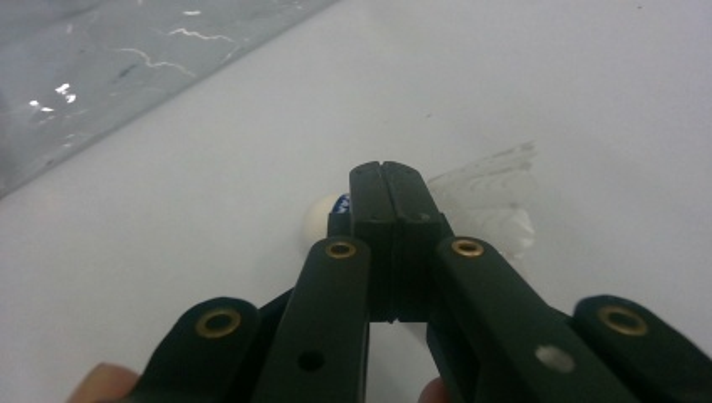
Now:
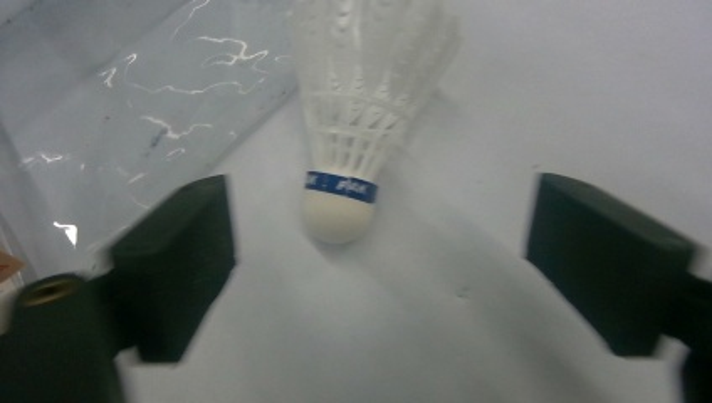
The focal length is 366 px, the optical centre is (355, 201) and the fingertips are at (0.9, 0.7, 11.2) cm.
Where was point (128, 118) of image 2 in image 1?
[102, 53]
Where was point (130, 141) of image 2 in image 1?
[99, 71]
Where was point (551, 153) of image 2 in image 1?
[442, 108]
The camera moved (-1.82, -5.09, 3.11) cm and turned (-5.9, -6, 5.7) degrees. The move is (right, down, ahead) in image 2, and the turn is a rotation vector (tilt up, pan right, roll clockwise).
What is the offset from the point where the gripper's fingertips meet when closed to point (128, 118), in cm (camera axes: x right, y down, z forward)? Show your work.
Same point in image 1: (102, 53)
Lens distortion: small
Without the rotation = (102, 53) rotated by (5.9, 6, -5.7) degrees = (131, 43)
Shift in y = 43 - 118 = -75 px
Pixels from centre = 43 - 201 = -158 px
Depth = (focal length * move down - pixels from centre * move ahead) / shift = (366 * (-5.09) - (-158) * 3.11) / (-75) = (-1862.94 - (-491.38)) / (-75) = -1371.56 / (-75) = 18.3 cm
Right of the camera = (x - centre x) * depth / focal length = (128 - 355) * 18.3 / 366 = -11.4 cm
Down from the camera = (y - centre y) * depth / focal length = (118 - 201) * 18.3 / 366 = -4.2 cm
Offset = (right, down, depth) - fingertips = (-11.4, -4.2, 18.3) - (0.9, 0.7, 11.2) = (-12.3, -4.9, 7.1) cm
Would the fingertips close on that exact spot? no
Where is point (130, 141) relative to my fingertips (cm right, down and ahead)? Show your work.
Same point in image 1: (99, 71)
Lens distortion: small
Without the rotation = (99, 71) rotated by (5.9, 6, -5.7) degrees = (131, 61)
Shift in y = 61 - 141 = -80 px
Pixels from centre = 61 - 201 = -140 px
Depth = (focal length * move down - pixels from centre * move ahead) / shift = (366 * (-5.09) - (-140) * 3.11) / (-80) = (-1862.94 - (-435.4)) / (-80) = -1427.54 / (-80) = 17.8 cm
Right of the camera = (x - centre x) * depth / focal length = (130 - 355) * 17.8 / 366 = -10.9 cm
Down from the camera = (y - centre y) * depth / focal length = (141 - 201) * 17.8 / 366 = -2.9 cm
Offset = (right, down, depth) - fingertips = (-10.9, -2.9, 17.8) - (0.9, 0.7, 11.2) = (-11.8, -3.6, 6.6) cm
Would the fingertips close on that exact spot? no
